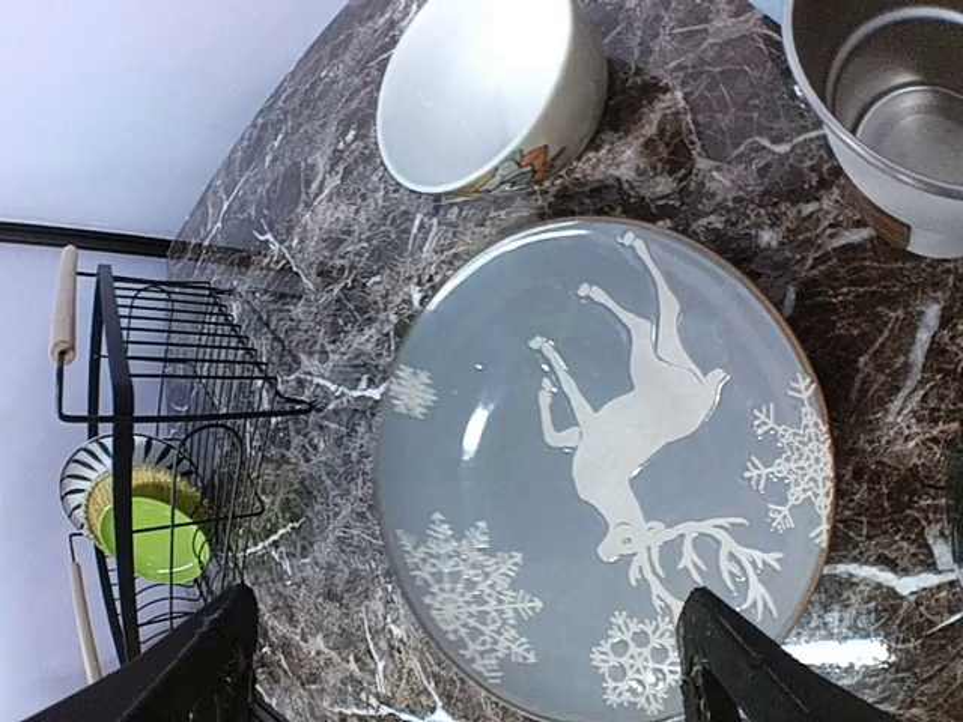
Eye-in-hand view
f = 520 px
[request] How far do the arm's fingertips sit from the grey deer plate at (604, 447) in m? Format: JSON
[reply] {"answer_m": 0.123}
